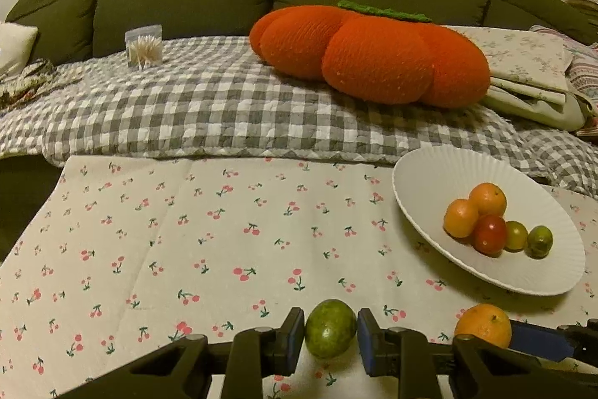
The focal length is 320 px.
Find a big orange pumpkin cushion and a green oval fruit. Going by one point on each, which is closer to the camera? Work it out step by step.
Big orange pumpkin cushion: pixel (368, 55), depth ≈ 29.2 cm
Green oval fruit: pixel (329, 329), depth ≈ 14.8 cm
Compare the depths: 14.8 < 29.2
Closer to the camera: green oval fruit
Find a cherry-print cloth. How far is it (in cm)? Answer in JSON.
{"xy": [208, 232], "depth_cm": 25.5}
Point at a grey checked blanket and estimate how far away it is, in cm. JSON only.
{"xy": [208, 106], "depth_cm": 32.1}
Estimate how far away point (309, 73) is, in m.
0.34
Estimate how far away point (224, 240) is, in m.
0.25
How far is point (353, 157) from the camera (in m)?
0.34
